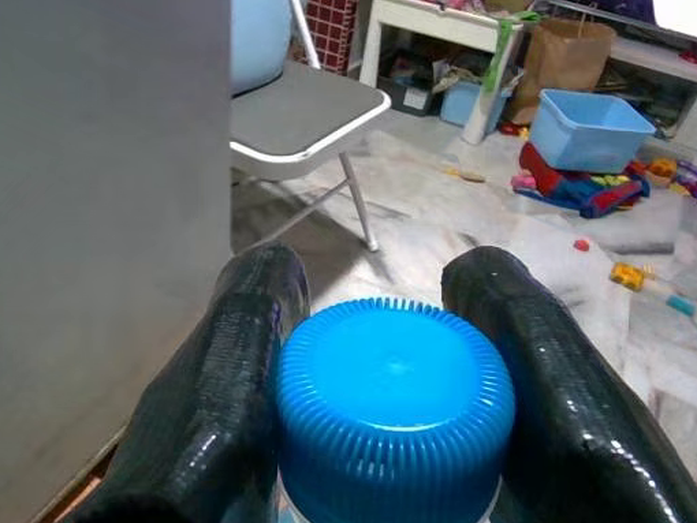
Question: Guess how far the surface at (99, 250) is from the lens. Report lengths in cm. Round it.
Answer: 54 cm.

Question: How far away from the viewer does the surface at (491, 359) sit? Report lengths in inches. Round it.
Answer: 3 in.

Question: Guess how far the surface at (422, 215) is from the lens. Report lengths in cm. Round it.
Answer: 154 cm.

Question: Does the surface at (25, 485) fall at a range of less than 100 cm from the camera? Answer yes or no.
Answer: Yes.

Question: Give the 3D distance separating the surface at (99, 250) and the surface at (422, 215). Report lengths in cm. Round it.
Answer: 111 cm.

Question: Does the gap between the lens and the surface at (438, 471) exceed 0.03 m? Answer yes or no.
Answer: Yes.

